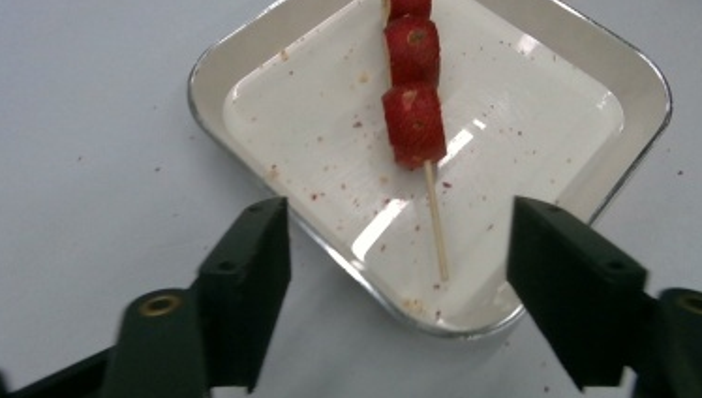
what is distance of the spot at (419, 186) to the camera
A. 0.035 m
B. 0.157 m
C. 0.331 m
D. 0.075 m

B

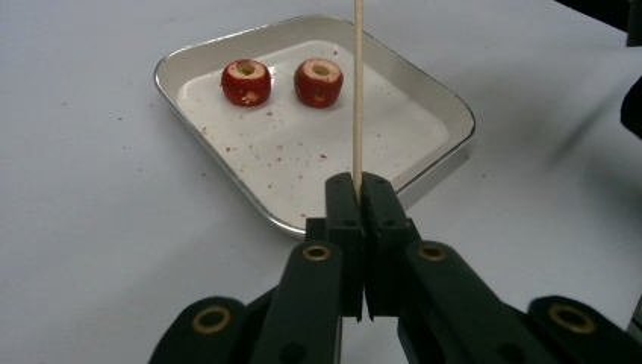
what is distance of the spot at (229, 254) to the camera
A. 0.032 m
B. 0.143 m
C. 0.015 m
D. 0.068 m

B

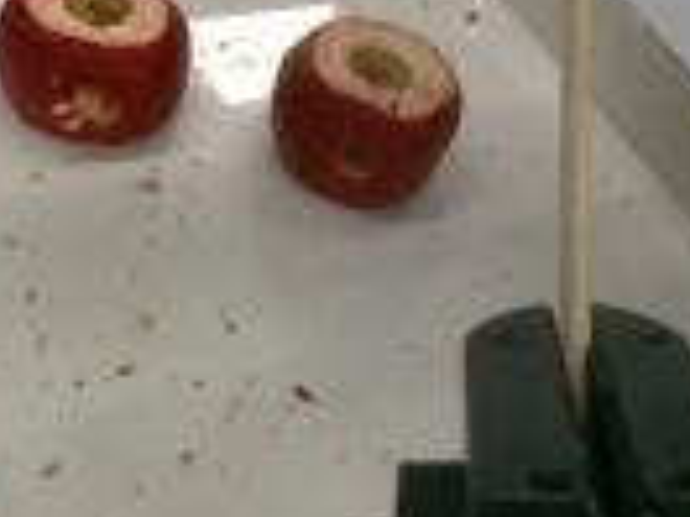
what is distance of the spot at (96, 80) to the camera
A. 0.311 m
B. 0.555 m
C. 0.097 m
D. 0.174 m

D

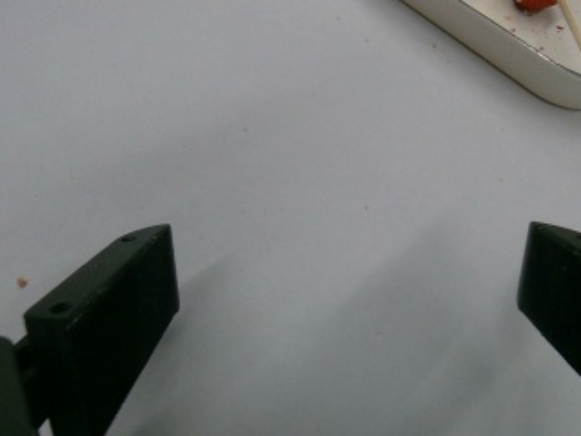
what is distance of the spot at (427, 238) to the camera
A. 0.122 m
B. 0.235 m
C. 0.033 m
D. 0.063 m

A

